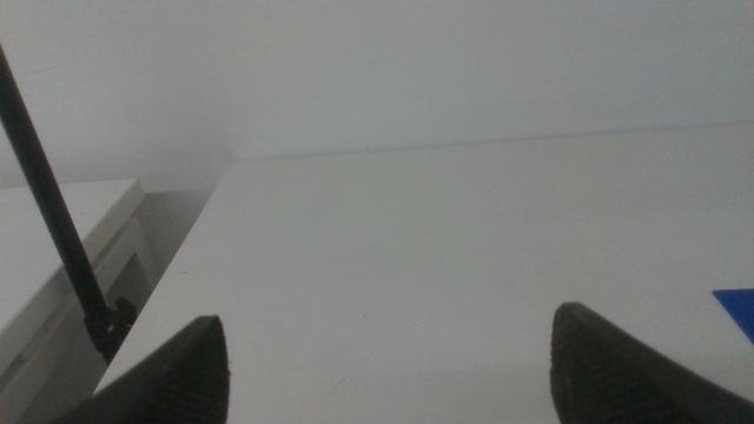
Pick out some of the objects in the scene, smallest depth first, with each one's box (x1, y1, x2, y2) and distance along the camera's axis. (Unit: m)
white cabinet: [0, 180, 157, 423], 0.437 m
black metal pole: [0, 45, 137, 363], 0.447 m

